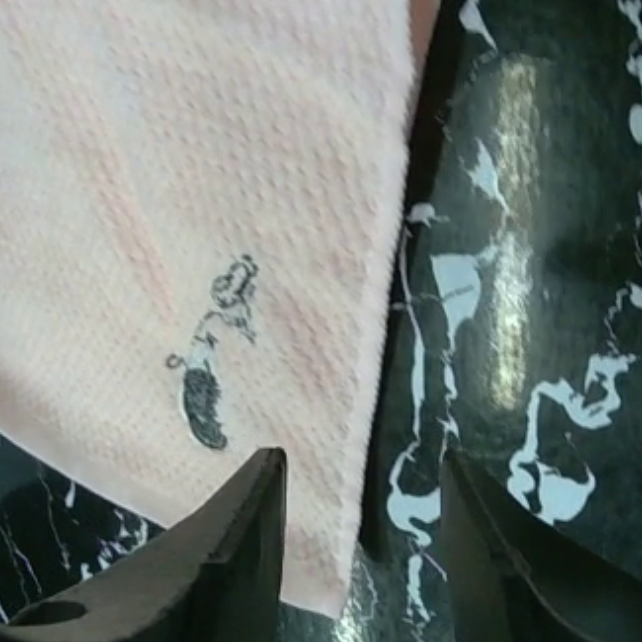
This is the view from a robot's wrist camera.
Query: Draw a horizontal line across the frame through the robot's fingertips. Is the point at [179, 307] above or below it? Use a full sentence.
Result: In the frame, the point at [179, 307] is above the robot's fingertips.
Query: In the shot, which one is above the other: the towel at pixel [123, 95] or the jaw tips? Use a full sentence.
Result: In the shot, the towel at pixel [123, 95] is above the jaw tips.
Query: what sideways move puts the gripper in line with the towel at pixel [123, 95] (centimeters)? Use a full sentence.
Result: The arm's lateral step to align the jaws with the towel at pixel [123, 95] is 7.0 cm left.
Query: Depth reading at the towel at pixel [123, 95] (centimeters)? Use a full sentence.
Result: From where the picture was taken, the towel at pixel [123, 95] is about 22.3 cm away.
